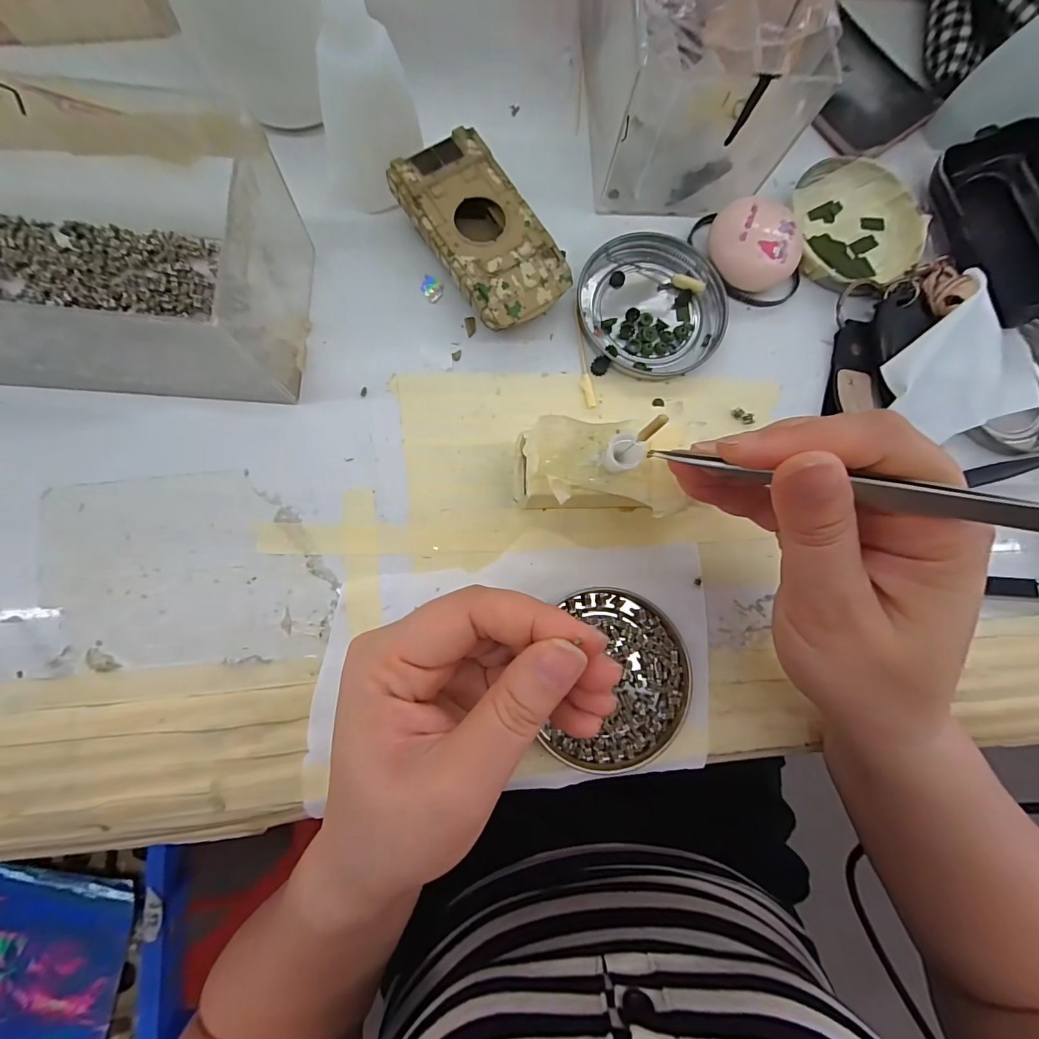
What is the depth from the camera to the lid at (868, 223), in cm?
25.2
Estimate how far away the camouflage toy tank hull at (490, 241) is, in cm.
22.3
